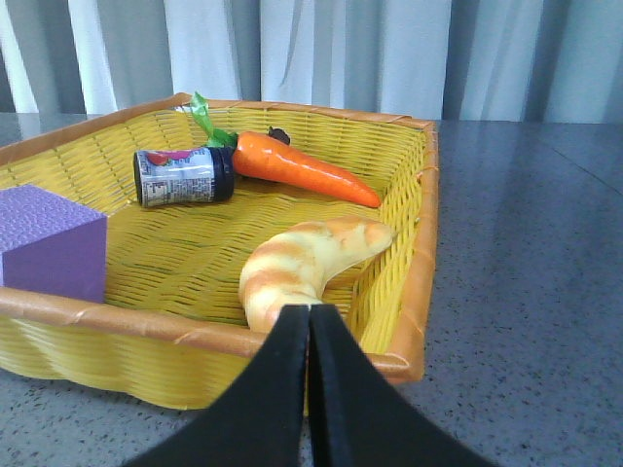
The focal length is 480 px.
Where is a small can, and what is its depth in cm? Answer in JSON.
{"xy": [185, 175], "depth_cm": 39.5}
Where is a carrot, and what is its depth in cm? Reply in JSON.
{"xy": [265, 158], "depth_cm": 42.3}
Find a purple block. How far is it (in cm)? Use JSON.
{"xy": [53, 237], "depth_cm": 23.5}
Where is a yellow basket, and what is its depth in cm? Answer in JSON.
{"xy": [169, 340], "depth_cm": 17.6}
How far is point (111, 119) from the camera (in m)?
0.427
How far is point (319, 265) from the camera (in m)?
0.267
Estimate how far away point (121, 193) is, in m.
0.413
